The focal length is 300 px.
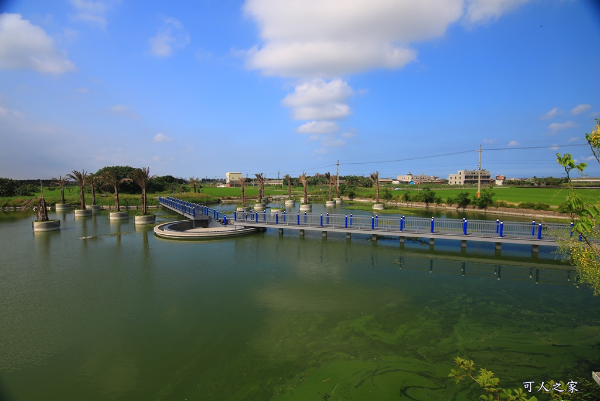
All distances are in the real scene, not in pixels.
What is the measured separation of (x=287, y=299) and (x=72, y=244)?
56.9ft

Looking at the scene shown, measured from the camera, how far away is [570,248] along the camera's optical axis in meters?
5.98

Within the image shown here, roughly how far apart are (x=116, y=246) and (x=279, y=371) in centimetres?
1700

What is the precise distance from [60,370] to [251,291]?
6.11 meters

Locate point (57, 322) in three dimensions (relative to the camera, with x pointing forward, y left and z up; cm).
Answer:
(954, 762, -382)

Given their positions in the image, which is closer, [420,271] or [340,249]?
[420,271]

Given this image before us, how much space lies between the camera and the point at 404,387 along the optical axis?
6.63 m

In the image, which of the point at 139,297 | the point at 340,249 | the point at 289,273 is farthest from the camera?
the point at 340,249

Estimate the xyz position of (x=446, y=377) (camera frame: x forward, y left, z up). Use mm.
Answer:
(6898, -3329, -4000)

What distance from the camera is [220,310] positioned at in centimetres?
1035

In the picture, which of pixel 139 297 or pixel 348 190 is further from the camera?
pixel 348 190

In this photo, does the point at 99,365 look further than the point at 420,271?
No

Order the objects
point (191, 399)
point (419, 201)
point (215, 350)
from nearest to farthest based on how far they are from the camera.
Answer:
1. point (191, 399)
2. point (215, 350)
3. point (419, 201)

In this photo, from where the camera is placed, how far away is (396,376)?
6.98 metres

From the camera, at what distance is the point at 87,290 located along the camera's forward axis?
1207 cm

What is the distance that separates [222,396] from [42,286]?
1096 cm

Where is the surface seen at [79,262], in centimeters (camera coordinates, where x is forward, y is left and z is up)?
(1608, 1166, -325)

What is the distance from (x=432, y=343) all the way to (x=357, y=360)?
2.30 meters

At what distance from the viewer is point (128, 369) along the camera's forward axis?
7.24m

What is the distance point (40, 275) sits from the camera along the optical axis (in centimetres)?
1393

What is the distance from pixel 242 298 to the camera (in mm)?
11320

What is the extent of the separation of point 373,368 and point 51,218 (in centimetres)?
3899

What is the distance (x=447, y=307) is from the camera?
10602 millimetres
